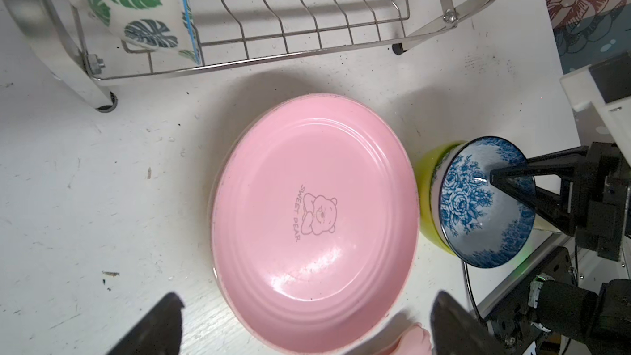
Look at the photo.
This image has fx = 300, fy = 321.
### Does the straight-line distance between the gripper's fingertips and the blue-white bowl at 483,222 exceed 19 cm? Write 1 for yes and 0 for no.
1

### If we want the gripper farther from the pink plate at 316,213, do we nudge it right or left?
left

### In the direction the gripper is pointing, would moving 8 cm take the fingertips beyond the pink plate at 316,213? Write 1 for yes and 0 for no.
0

